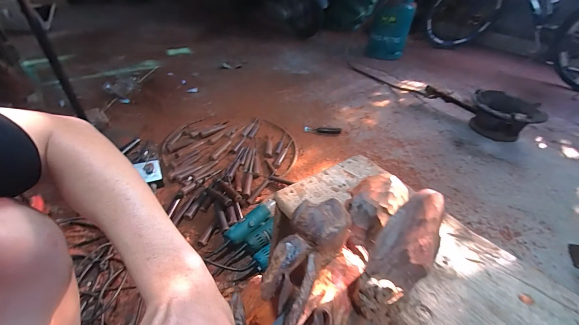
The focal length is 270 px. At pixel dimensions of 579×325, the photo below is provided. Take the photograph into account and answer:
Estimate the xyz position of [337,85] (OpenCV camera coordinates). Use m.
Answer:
(0.302, -0.486, 1.702)

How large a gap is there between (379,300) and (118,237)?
0.24 m

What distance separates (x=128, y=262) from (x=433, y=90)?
169.6 cm

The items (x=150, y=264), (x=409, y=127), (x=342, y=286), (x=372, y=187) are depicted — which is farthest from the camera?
(x=409, y=127)

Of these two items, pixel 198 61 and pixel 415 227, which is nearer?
pixel 415 227

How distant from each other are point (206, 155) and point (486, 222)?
995 mm

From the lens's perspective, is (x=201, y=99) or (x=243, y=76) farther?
(x=243, y=76)

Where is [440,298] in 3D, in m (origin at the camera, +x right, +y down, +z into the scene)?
(0.200, 0.180, 0.355)

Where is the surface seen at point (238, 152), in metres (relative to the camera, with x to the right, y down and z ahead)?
(-0.197, -0.039, 1.032)

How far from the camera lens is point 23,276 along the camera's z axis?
0.23m

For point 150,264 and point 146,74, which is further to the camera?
point 146,74

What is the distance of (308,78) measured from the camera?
69.87 inches

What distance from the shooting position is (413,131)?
131.9 centimetres

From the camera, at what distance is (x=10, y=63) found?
998 millimetres

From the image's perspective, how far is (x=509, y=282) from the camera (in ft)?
1.25

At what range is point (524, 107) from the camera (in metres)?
1.34

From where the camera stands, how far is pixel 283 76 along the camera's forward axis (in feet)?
5.74

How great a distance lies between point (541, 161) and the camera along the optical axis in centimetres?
117.9

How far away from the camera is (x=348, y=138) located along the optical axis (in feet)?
4.06

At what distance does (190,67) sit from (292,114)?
76.5 cm

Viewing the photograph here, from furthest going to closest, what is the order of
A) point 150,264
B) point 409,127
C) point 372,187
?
point 409,127 → point 372,187 → point 150,264

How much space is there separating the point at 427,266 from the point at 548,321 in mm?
226

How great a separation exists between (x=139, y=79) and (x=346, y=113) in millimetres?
1101
